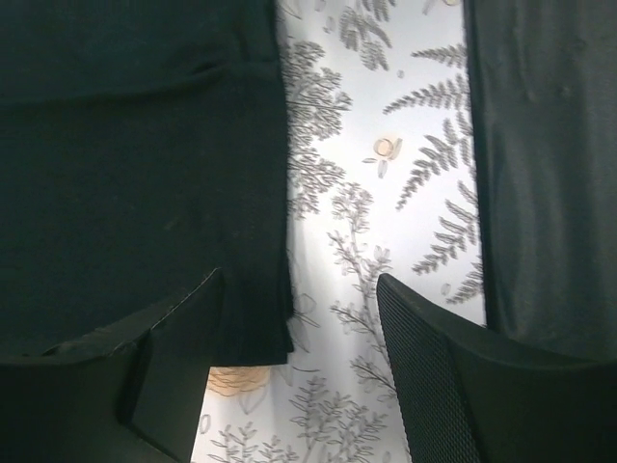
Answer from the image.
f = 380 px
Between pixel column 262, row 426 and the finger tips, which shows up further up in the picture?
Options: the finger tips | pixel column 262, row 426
the finger tips
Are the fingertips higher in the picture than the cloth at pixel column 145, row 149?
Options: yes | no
no
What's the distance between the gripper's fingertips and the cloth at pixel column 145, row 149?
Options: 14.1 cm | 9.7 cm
9.7 cm
